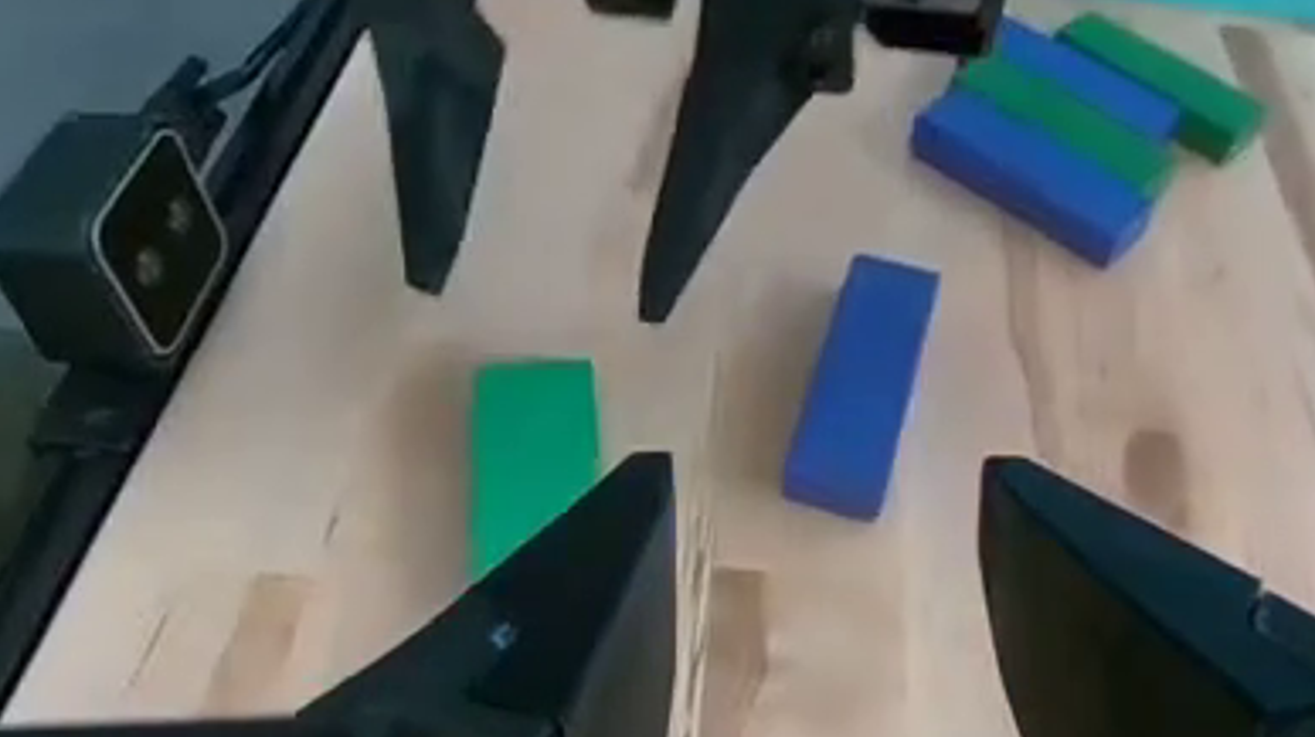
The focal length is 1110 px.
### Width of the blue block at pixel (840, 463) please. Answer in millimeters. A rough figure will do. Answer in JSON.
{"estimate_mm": 24}

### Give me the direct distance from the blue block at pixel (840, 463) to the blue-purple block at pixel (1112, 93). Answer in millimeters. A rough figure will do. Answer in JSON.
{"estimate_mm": 185}

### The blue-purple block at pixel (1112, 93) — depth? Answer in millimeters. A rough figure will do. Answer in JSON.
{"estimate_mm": 370}

